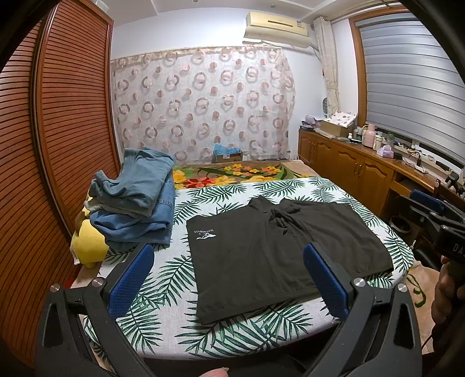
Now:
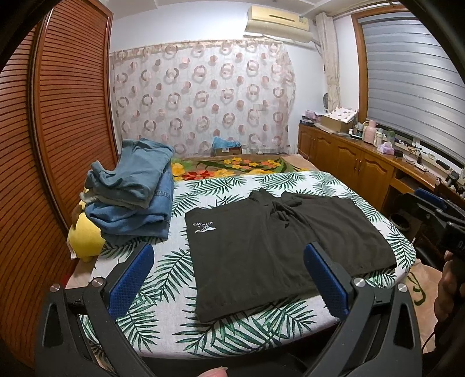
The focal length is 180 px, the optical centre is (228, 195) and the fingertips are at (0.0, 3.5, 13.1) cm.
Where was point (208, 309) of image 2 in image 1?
[208, 312]
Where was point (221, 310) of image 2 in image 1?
[221, 313]
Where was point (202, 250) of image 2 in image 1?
[203, 257]
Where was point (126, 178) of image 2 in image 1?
[129, 188]
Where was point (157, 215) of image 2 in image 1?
[159, 223]
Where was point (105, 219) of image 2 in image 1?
[109, 227]
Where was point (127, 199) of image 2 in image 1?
[130, 208]
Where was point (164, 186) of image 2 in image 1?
[166, 194]
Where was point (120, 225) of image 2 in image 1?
[123, 232]
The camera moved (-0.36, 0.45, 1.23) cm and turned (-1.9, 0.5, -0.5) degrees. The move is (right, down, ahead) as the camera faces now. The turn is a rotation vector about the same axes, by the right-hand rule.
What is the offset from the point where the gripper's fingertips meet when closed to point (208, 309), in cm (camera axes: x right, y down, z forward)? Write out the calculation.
Match in image 1: (208, 312)
Lens distortion: too large to triangulate
Estimated depth ≈ 19.3 cm
Right of the camera ≈ -2.5 cm
Down from the camera ≈ 14.4 cm
Offset = (right, down, depth) − fingertips = (-2.5, 14.4, 19.3) − (0.0, 3.5, 13.1) = (-2.5, 10.9, 6.2) cm
Between the fingers? no
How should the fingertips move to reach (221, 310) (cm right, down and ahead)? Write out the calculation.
Match in image 1: (221, 313)
Lens distortion: too large to triangulate
Estimated depth ≈ 19.0 cm
Right of the camera ≈ -0.8 cm
Down from the camera ≈ 14.2 cm
Offset = (right, down, depth) − fingertips = (-0.8, 14.2, 19.0) − (0.0, 3.5, 13.1) = (-0.8, 10.7, 5.9) cm
Between the fingers? no
